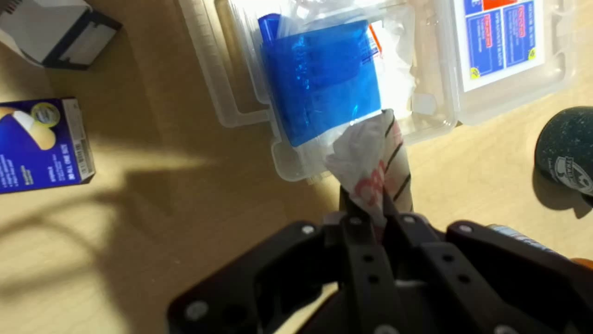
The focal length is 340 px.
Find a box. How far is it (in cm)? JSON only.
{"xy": [46, 158], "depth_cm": 27.4}
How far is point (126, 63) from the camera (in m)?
0.300
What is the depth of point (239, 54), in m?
0.315
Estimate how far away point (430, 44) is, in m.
0.312
